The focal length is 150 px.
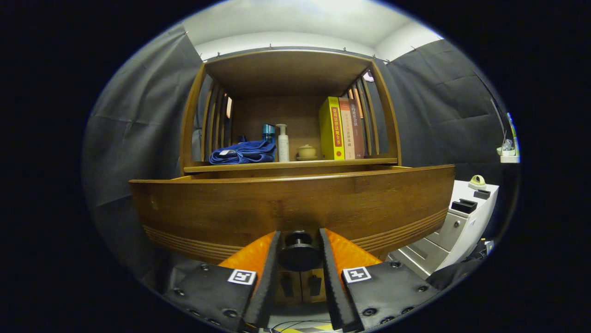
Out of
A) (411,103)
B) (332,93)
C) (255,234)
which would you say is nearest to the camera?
(255,234)

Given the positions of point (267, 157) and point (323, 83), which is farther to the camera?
point (323, 83)

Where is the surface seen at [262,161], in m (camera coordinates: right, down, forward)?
(-0.103, -0.037, 0.420)

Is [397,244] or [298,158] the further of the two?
[298,158]

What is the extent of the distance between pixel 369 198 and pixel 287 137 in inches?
20.96

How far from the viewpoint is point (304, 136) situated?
66.8cm

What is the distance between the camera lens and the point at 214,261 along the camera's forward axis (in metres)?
0.135

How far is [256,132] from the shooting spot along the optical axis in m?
0.654

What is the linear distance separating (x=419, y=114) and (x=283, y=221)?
180.9 cm

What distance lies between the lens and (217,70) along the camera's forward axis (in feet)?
1.146

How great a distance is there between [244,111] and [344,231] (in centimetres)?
72.1

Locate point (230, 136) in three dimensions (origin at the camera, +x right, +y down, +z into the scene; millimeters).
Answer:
(-310, -186, 618)

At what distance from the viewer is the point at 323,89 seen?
60.1 cm

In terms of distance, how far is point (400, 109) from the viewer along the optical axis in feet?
3.620

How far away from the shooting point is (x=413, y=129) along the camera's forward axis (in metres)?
1.116

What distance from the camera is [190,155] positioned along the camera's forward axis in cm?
32.7

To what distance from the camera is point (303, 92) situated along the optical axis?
62.2 centimetres

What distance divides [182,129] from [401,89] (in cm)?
186.5

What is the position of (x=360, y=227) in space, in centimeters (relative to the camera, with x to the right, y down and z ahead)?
(6.8, 7.0, 15.0)

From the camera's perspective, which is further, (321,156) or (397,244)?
(321,156)

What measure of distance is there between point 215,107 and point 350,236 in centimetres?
59.9

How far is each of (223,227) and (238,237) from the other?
0.066 ft

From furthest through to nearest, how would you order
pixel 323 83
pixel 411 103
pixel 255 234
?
pixel 411 103
pixel 323 83
pixel 255 234
